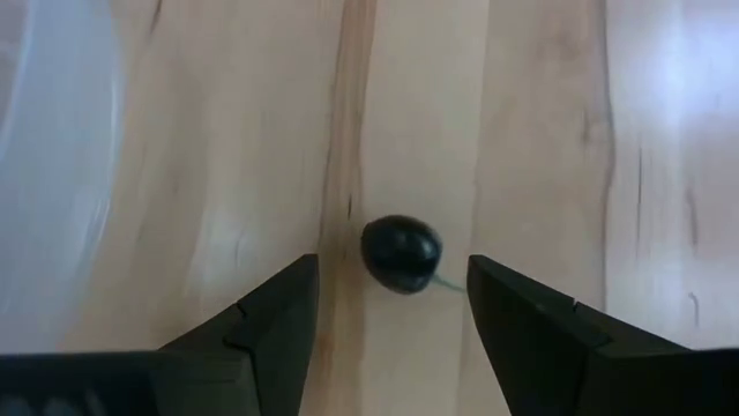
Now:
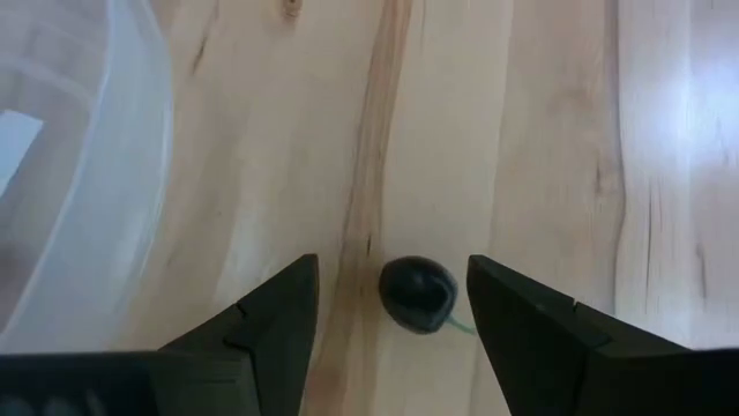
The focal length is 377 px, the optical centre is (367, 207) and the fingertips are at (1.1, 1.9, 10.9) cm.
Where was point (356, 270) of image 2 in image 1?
[337, 234]
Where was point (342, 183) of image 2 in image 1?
[318, 143]
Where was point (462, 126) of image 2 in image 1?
[442, 78]
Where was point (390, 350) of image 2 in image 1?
[376, 313]
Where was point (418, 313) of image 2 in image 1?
[402, 273]
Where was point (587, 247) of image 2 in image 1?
[575, 198]
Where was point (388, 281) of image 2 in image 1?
[370, 242]
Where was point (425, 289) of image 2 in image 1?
[409, 248]
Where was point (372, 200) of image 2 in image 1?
[350, 163]
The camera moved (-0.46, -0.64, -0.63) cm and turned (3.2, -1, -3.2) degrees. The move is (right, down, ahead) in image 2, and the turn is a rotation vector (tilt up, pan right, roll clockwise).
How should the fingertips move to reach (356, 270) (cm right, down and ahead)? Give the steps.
Same point in image 1: (337, 234)
Lens distortion: small
With the camera's turn undone = (337, 234) rotated by (-3.2, 1, 3.2) degrees = (341, 254)
Disparity in y = 254 - 270 = -16 px
Pixels from centre = 254 - 207 = 47 px
Depth = (focal length * move down - pixels from centre * move ahead) / disparity = (377 * (-0.64) - 47 * (-0.63)) / (-16) = (-241.28 - (-29.61)) / (-16) = -211.67 / (-16) = 13.2 cm
Right of the camera = (x - centre x) * depth / focal length = (356 - 367) * 13.2 / 377 = -0.4 cm
Down from the camera = (y - centre y) * depth / focal length = (270 - 207) * 13.2 / 377 = 2.2 cm
Offset = (right, down, depth) - fingertips = (-0.4, 2.2, 13.2) - (1.1, 1.9, 10.9) = (-1.5, 0.3, 2.3) cm
Would closing now pinch that exact spot? no
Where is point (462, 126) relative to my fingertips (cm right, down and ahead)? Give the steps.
Same point in image 1: (442, 78)
Lens distortion: small
With the camera's turn undone = (442, 78) rotated by (-3.2, 1, 3.2) degrees = (454, 105)
Disparity in y = 105 - 126 = -21 px
Pixels from centre = 105 - 207 = -102 px
Depth = (focal length * move down - pixels from centre * move ahead) / disparity = (377 * (-0.64) - (-102) * (-0.63)) / (-21) = (-241.28 - 64.26) / (-21) = -305.54 / (-21) = 14.5 cm
Right of the camera = (x - centre x) * depth / focal length = (462 - 367) * 14.5 / 377 = 3.7 cm
Down from the camera = (y - centre y) * depth / focal length = (126 - 207) * 14.5 / 377 = -3.1 cm
Offset = (right, down, depth) - fingertips = (3.7, -3.1, 14.5) - (1.1, 1.9, 10.9) = (2.6, -5.0, 3.6) cm
Would closing now pinch that exact spot? no
